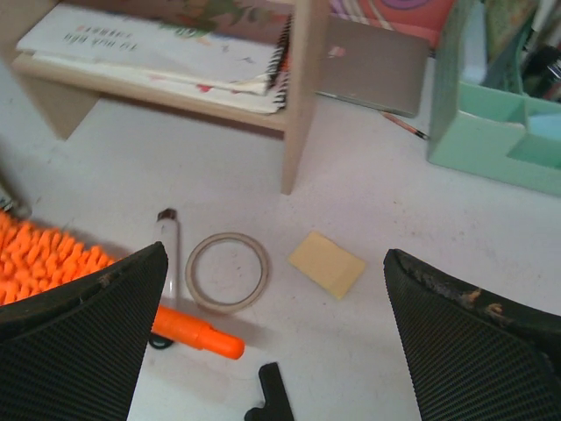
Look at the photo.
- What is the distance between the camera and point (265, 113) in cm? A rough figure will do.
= 35
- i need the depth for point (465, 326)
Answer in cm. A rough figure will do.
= 9
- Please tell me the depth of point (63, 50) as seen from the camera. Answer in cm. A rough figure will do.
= 37
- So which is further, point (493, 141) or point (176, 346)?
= point (493, 141)
